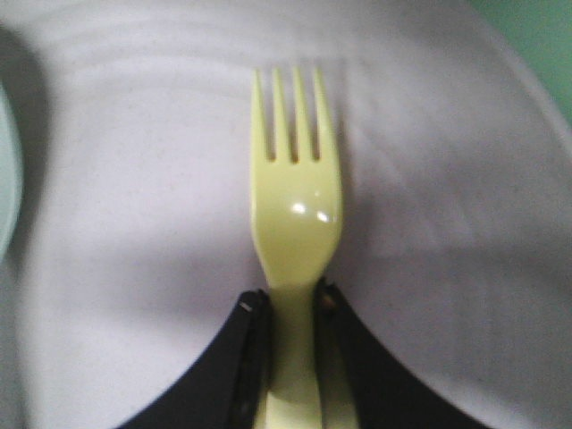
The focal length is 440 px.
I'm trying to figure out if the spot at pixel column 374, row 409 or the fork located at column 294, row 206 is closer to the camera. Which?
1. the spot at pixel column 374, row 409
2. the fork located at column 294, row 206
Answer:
1.
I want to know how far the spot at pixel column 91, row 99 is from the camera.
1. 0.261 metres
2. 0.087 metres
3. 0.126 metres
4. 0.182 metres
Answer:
3.
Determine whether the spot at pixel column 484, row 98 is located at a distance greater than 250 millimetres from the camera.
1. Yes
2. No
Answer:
2.
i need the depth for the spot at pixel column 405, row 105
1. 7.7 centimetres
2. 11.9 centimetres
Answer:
2.
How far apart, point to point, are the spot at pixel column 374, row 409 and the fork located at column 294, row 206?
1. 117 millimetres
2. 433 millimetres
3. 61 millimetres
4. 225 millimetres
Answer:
3.
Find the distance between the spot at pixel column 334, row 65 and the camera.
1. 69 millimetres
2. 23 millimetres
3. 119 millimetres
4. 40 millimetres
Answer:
3.
